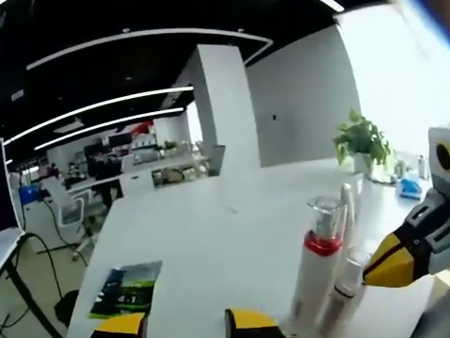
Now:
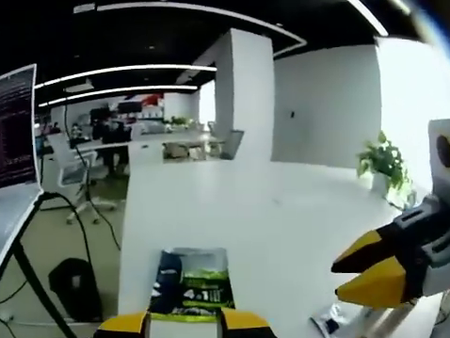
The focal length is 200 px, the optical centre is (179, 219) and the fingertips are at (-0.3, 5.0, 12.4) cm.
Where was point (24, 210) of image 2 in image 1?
[11, 246]
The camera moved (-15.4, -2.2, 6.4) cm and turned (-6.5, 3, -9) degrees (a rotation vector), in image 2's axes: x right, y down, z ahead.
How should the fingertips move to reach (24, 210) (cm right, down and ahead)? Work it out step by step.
In image 1: (11, 246)
Lens distortion: too large to triangulate
Depth by eye: about 23.7 cm
Right of the camera: about -23.8 cm
Down from the camera: about -1.4 cm
Offset = (right, down, depth) - fingertips = (-23.8, -1.4, 23.7) - (-0.3, 5.0, 12.4) = (-23.5, -6.4, 11.3) cm
Between the fingers? no
